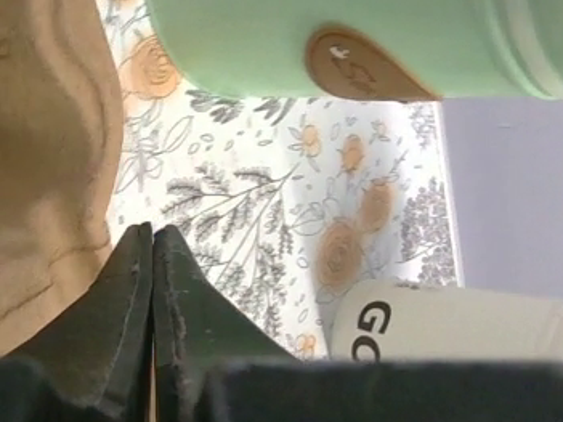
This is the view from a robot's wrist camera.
Input: Which is farther out, pixel 411,21 or pixel 437,342? Return JSON.
Output: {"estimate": "pixel 437,342"}
Input: Estimate the distance between the camera and pixel 220,60. Use centimeters. Return JSON.
Output: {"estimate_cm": 26.9}
Input: How much more distant from the viewpoint is pixel 262,29 than pixel 472,8, in centimeters? Return JSON.
Output: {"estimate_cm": 4.8}
Input: How far back from the lens is pixel 249,124, in centimeters? Return JSON.
Output: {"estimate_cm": 32.7}
Input: Check whether the distance from the camera to pixel 413,159 is below 30 centimetres. Return JSON.
Output: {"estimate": false}
Input: Using depth, how far is pixel 220,60 from pixel 249,124, in centimeters? Return JSON.
Output: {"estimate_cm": 6.1}
